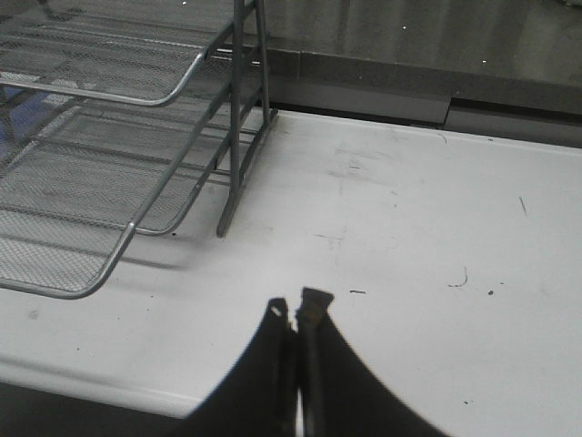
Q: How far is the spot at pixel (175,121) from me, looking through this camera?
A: It's 62.9 centimeters away.
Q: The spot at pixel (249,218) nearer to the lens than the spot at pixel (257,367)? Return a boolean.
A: False
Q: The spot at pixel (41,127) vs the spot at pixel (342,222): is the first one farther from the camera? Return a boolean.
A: True
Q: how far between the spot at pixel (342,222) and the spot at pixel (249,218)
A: My estimate is 10.4 centimeters.
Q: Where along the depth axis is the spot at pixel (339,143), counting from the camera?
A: 63.1 centimeters from the camera.
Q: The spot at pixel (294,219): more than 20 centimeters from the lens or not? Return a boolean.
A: True
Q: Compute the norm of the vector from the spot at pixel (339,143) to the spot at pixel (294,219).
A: Just about 17.9 centimeters.
